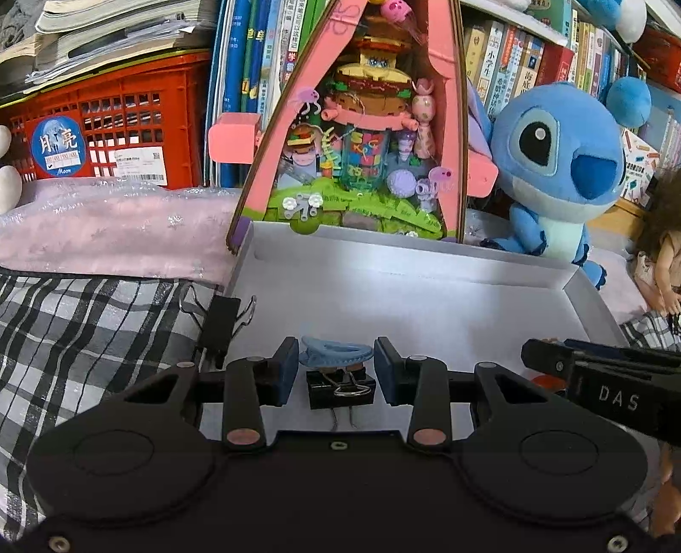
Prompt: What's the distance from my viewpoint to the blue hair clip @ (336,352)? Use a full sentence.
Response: The distance between the lens and the blue hair clip @ (336,352) is 165 millimetres.

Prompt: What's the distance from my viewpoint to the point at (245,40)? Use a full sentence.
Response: The distance between the lens and the point at (245,40) is 217 millimetres.

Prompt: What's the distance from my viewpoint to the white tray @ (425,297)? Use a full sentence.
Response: The distance between the lens and the white tray @ (425,297) is 219 millimetres.

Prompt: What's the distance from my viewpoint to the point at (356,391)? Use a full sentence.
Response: The distance between the lens and the point at (356,391) is 150 millimetres.

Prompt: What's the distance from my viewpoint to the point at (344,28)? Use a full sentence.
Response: The distance between the lens and the point at (344,28) is 133 millimetres.

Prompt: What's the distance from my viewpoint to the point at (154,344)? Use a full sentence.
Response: The distance between the lens and the point at (154,344) is 154 millimetres.

